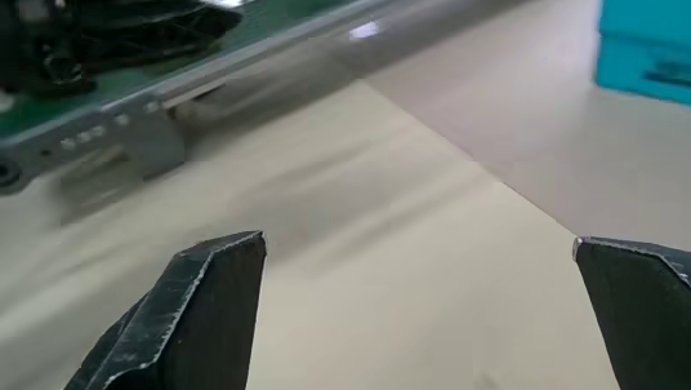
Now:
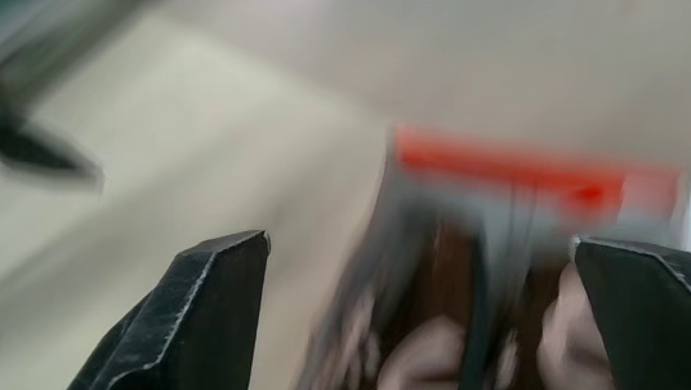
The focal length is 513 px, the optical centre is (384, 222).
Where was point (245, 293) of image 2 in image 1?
on the gripper
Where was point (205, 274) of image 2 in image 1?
on the gripper
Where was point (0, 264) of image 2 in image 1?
hidden
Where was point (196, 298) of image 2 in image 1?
on the gripper
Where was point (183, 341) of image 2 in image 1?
on the gripper
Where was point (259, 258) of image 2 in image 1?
on the gripper
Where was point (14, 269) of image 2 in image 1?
out of view
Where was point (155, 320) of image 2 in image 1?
on the gripper
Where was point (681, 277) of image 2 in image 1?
on the gripper
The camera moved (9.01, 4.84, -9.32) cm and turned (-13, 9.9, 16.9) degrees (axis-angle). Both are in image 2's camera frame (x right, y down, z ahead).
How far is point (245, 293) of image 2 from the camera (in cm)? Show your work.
In image 1: it moves with the camera, so can't triangulate
Estimated depth ≈ 8.6 cm
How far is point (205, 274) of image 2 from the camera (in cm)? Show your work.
In image 1: it moves with the camera, so can't triangulate
Estimated depth ≈ 7.1 cm
